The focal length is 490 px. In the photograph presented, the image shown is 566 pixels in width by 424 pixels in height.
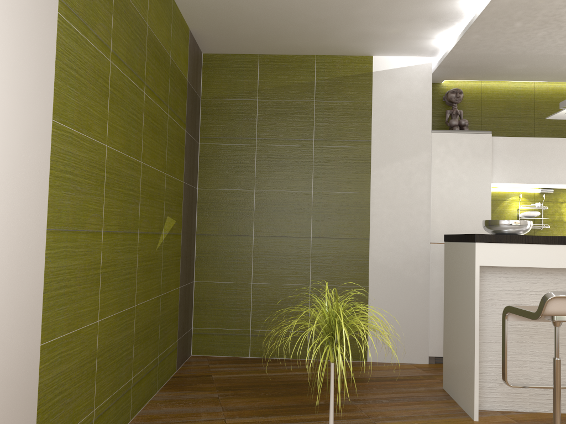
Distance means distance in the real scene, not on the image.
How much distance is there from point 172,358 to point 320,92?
261 cm

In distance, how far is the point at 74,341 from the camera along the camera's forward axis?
2072 mm

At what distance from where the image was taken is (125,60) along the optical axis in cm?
258

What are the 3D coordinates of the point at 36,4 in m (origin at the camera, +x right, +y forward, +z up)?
(-0.86, 1.71, 0.73)

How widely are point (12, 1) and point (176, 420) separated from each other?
2288mm

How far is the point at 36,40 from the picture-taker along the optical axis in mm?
1720

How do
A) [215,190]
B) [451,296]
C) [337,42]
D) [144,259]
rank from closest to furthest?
1. [144,259]
2. [451,296]
3. [337,42]
4. [215,190]

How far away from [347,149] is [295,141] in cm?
47

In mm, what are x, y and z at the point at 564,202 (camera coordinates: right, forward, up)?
(2759, 4802, 95)

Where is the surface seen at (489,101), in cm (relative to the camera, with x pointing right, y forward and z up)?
(205, 488, 110)

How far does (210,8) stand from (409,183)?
7.32ft

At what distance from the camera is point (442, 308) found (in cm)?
433

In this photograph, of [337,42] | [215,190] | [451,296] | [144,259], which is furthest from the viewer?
[215,190]

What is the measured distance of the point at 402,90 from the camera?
444 centimetres

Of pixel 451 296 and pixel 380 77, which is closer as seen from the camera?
pixel 451 296

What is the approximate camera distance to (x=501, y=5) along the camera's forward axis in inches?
129

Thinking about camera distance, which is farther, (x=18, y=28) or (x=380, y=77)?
(x=380, y=77)

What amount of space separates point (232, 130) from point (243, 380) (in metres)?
2.17

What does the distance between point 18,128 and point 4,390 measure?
0.86 meters

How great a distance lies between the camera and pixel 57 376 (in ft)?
6.34

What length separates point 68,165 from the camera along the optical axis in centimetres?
198

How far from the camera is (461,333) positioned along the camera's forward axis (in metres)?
3.24

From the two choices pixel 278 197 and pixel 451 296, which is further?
pixel 278 197
